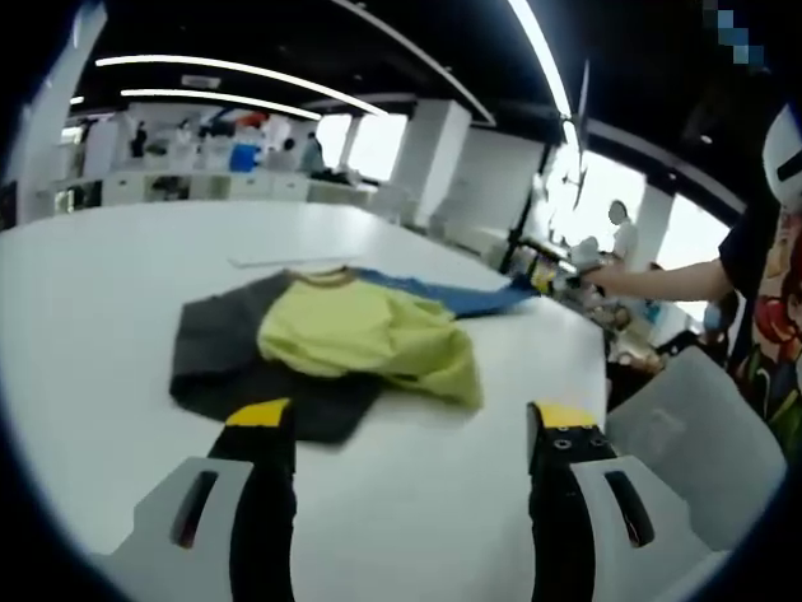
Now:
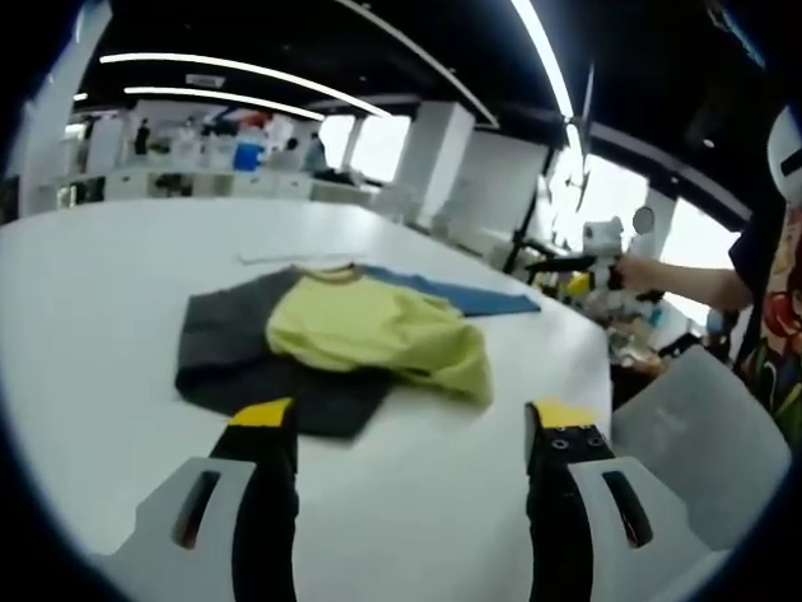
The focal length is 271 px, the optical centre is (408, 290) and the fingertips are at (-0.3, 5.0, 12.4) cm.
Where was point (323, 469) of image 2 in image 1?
[318, 472]
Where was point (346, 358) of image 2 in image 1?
[336, 364]
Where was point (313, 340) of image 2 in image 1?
[304, 346]
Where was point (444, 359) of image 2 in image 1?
[433, 364]
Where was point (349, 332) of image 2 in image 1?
[339, 338]
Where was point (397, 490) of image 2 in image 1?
[387, 495]
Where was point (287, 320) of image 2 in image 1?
[278, 326]
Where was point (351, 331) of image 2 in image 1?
[342, 337]
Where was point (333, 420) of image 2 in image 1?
[325, 425]
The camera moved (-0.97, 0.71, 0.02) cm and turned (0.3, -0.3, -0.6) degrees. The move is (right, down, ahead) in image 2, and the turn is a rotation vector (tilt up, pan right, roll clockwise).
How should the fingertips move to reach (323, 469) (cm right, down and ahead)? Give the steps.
Same point in image 1: (318, 472)
Lens distortion: too large to triangulate
Depth by eye ≈ 15.1 cm
Right of the camera ≈ -5.8 cm
Down from the camera ≈ 12.3 cm
From the fingertips = (right, down, depth) - fingertips = (-5.8, 12.3, 15.1) - (-0.3, 5.0, 12.4) = (-5.5, 7.3, 2.7) cm
Is that point where the fingertips would close? no
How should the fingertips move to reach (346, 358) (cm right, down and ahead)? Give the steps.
Same point in image 1: (336, 364)
Lens distortion: small
Corrected for the turn = (336, 364) rotated by (-0.3, 0.3, 0.6) degrees = (337, 365)
Parallax in x = 337 - 346 = -9 px, too small to triangulate
Depth by eye ≈ 23.6 cm
Right of the camera ≈ -5.6 cm
Down from the camera ≈ 6.1 cm
From the fingertips = (right, down, depth) - fingertips = (-5.6, 6.1, 23.6) - (-0.3, 5.0, 12.4) = (-5.3, 1.1, 11.2) cm
Is that point where the fingertips would close? no
